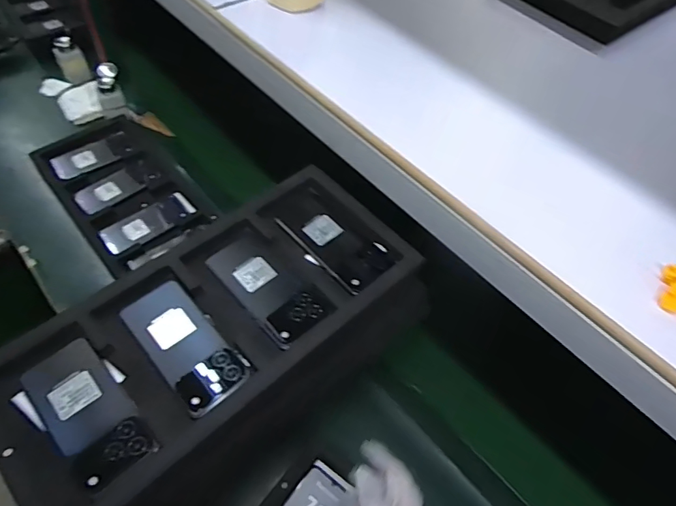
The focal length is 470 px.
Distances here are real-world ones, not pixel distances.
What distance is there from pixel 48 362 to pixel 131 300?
103 millimetres

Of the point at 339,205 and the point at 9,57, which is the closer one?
the point at 339,205

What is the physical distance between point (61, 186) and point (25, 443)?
0.630 meters

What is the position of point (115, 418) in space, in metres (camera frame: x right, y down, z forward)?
(-0.225, 0.168, 0.478)

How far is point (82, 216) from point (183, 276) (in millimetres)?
451

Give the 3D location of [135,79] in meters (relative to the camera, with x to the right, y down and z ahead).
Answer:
(-0.459, -0.394, 1.069)

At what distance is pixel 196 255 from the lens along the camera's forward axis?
0.592m

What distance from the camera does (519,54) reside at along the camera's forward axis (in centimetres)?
81.6

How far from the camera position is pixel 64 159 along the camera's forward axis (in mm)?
993

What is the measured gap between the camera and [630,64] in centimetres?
76.1

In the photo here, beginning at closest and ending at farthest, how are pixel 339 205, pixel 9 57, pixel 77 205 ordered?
pixel 339 205 < pixel 77 205 < pixel 9 57

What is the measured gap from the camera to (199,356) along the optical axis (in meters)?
0.521

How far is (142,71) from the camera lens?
1054 millimetres

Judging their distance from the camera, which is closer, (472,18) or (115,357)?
(115,357)

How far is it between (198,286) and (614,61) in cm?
73.9

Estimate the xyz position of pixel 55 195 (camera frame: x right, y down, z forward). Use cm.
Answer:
(-56.1, -11.3, 93.5)

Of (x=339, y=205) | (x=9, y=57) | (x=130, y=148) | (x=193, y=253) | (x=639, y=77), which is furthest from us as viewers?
(x=9, y=57)

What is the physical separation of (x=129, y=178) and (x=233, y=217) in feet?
1.614

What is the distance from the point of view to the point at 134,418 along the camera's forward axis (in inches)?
18.89

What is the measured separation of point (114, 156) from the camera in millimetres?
1033

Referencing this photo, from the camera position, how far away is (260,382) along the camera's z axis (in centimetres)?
49.8

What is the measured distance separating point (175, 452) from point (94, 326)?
6.76 inches

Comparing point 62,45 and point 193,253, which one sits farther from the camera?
point 62,45
